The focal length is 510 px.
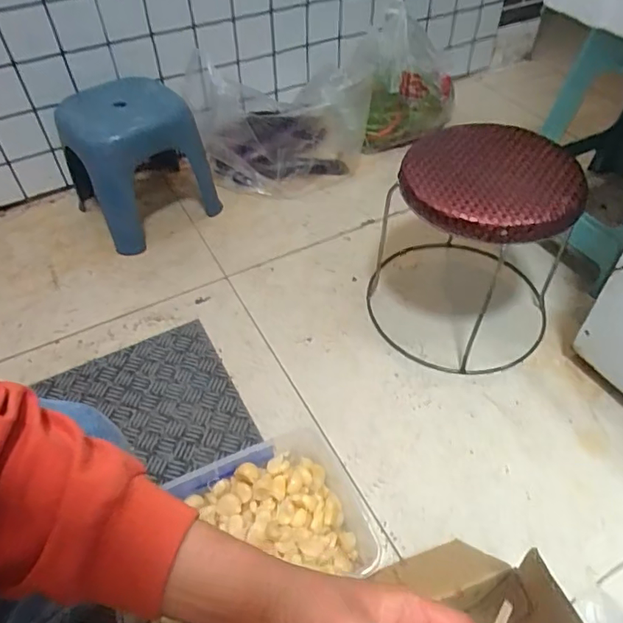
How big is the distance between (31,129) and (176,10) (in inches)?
16.03

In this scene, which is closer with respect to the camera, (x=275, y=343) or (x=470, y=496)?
(x=470, y=496)

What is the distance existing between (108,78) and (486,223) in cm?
87.0

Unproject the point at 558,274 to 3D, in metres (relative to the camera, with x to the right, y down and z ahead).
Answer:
(0.517, -0.078, 1.066)

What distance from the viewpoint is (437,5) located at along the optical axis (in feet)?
4.74

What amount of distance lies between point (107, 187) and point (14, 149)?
279 mm

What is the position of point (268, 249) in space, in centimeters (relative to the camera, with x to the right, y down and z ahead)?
(-9.7, -14.0, 114.4)

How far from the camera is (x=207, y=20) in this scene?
1128 millimetres

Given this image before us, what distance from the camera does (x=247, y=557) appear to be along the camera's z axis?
29.4 cm

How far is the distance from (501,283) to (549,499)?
452 mm

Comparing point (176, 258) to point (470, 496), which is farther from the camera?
point (176, 258)

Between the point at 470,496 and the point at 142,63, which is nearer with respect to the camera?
the point at 470,496

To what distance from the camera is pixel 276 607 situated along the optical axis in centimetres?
27.0

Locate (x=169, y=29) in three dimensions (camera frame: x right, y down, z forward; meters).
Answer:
(-0.308, -0.614, 1.107)

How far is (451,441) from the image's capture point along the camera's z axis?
0.84 metres

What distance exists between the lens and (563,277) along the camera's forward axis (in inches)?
42.27

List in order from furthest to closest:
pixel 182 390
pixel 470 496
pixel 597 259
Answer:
pixel 597 259 > pixel 182 390 > pixel 470 496

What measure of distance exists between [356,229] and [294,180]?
216 mm

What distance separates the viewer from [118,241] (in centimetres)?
111.7

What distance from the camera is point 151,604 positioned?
29.4 cm

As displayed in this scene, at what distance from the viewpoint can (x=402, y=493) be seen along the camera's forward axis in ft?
2.55

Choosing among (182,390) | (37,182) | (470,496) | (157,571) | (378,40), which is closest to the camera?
(157,571)

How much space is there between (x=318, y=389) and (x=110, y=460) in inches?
24.16
